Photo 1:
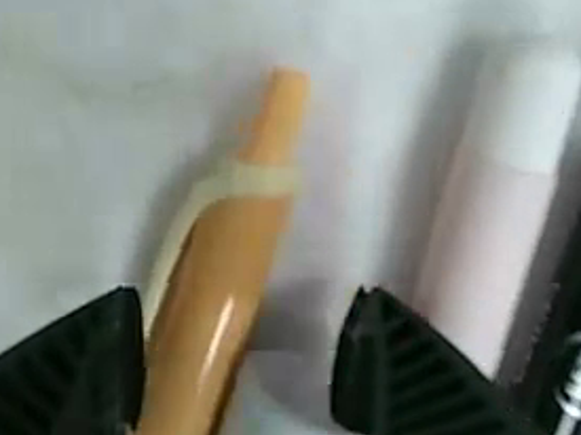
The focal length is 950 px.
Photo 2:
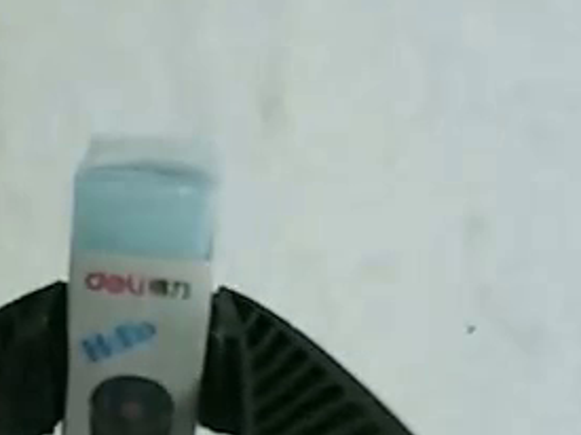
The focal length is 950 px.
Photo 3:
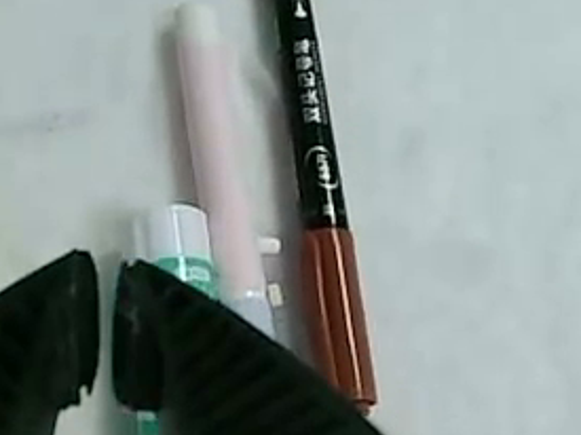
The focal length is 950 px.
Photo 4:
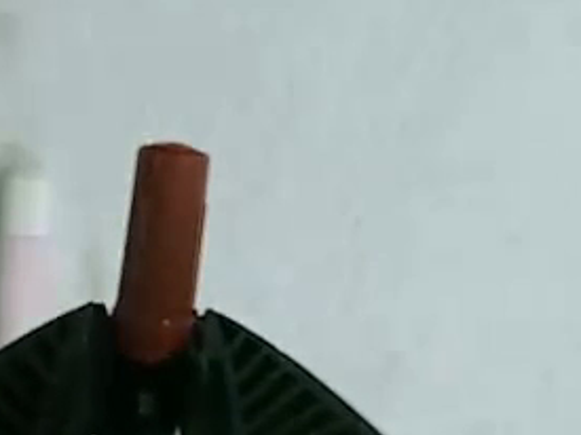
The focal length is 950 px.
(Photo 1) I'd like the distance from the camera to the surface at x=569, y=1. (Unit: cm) 14.5 centimetres
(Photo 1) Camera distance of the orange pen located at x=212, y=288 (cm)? 14.3 centimetres
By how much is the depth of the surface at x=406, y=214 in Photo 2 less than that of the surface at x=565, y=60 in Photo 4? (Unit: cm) 4.1 centimetres
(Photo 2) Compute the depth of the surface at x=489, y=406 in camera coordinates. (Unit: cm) 27.8 centimetres
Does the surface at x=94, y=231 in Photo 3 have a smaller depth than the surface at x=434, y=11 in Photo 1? No
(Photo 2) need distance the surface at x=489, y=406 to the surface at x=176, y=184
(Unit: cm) 18.0 centimetres
